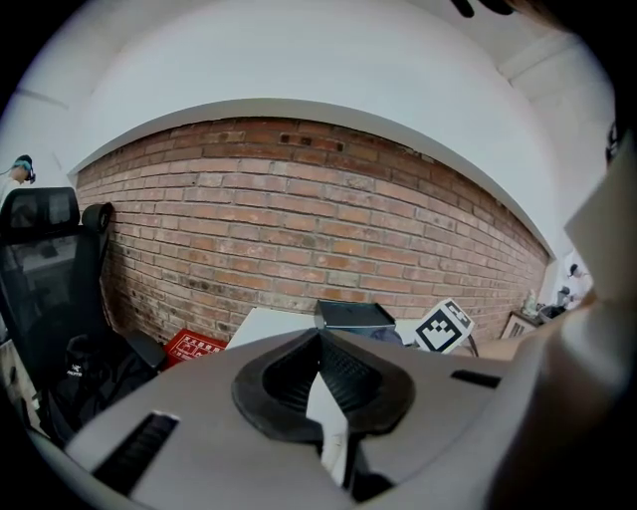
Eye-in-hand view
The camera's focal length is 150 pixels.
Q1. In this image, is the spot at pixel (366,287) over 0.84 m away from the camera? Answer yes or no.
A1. no

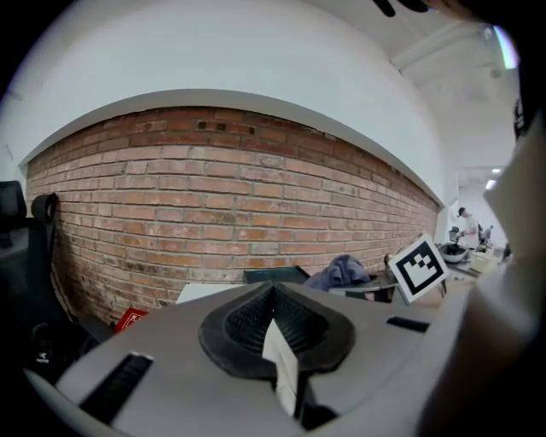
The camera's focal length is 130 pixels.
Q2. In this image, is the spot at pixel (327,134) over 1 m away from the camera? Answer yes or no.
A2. no

